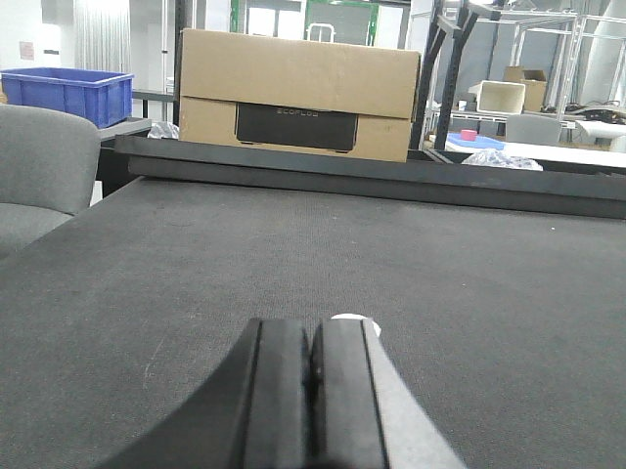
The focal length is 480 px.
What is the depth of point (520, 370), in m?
0.43
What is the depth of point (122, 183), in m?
1.34
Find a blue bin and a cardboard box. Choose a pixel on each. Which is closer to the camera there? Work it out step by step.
Blue bin: pixel (68, 92), depth ~ 146.6 cm
Cardboard box: pixel (298, 92), depth ~ 93.5 cm
Compare the depths: 93.5 < 146.6
Closer: cardboard box
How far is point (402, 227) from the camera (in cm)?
79.9
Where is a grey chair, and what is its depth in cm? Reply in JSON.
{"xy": [38, 165], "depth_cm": 116.8}
